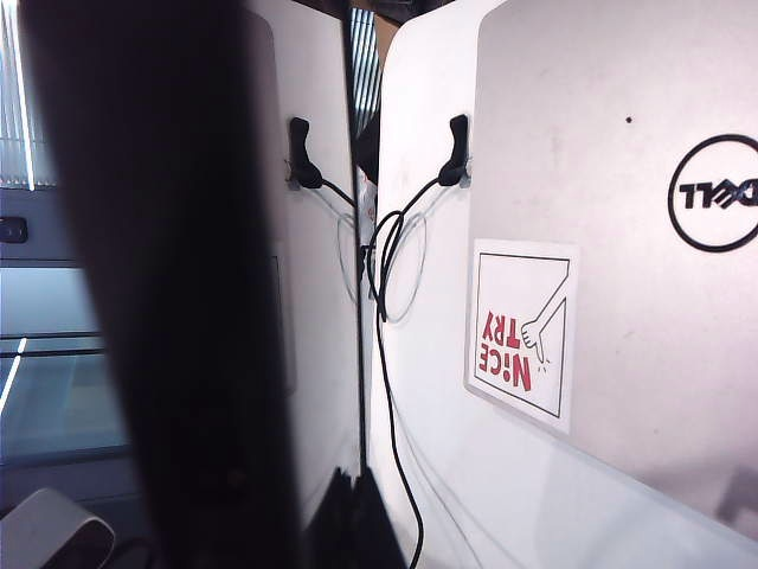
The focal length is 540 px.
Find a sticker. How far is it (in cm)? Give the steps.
Position in the image: (522, 311)
Edges: (516, 408), (525, 242)
Size in pixels = sqrt((525 - 516)**2 + (408 - 242)**2) = 166 px
True size ~ 9.0 cm
Depth = focal length * true size / size in pixels = 540 * 9.0 / 166 = 29.3 cm
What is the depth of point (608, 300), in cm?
23.2
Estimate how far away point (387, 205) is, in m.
0.51
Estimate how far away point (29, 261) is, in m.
2.35
